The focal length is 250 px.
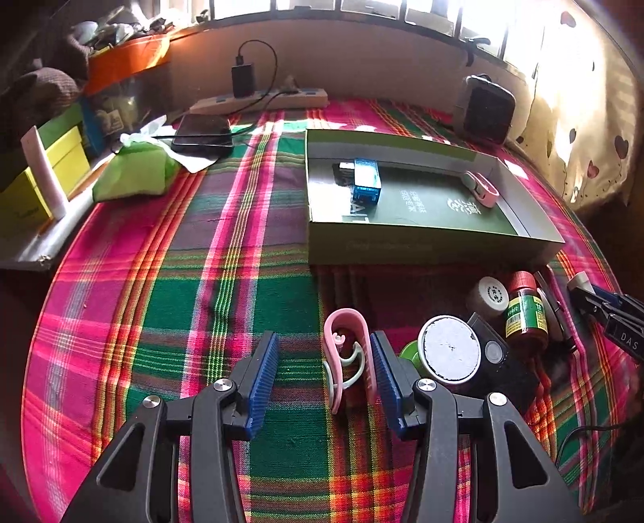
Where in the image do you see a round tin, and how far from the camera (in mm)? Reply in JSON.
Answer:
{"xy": [450, 349], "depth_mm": 96}

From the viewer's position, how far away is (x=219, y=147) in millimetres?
237

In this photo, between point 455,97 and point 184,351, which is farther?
point 455,97

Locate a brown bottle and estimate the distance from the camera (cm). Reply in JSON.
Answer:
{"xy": [526, 312], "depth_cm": 11.4}

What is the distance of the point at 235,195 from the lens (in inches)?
7.99

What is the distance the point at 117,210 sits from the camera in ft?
0.629

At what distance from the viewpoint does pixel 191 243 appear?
167mm

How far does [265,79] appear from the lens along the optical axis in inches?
16.45

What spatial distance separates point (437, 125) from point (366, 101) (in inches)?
6.32

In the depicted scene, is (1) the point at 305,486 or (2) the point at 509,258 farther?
(2) the point at 509,258

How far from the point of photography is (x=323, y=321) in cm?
13.7

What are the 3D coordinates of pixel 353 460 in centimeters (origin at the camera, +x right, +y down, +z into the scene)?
(1.5, 8.9, 9.2)

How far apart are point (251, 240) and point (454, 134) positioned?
0.430m

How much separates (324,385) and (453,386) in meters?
0.062

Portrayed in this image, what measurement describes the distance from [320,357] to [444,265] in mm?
108

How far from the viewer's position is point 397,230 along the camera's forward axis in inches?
5.27

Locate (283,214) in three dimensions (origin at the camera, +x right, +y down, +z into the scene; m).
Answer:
(-0.029, -0.046, 0.188)

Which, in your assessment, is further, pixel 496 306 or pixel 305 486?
pixel 496 306

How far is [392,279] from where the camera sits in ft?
0.510
